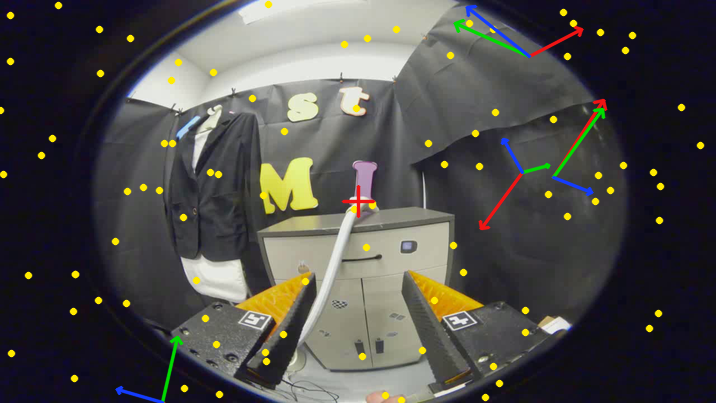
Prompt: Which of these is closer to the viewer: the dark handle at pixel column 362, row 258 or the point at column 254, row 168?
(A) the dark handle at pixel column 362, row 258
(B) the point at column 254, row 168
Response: (A)

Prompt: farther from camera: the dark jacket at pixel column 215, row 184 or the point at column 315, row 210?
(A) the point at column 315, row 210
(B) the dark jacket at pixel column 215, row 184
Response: (A)

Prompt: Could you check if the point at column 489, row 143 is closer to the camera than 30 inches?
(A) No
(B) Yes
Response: (B)

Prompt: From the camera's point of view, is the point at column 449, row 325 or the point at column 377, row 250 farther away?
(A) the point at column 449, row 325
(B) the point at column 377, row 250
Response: (B)

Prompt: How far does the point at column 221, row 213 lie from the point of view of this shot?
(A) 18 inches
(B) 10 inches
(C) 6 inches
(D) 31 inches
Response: (A)

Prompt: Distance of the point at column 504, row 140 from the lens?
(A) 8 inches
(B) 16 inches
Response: (B)

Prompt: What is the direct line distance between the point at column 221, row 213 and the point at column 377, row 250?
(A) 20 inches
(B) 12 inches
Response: (A)

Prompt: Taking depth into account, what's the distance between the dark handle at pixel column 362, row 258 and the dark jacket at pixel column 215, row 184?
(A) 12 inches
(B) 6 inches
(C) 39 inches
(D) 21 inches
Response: (D)

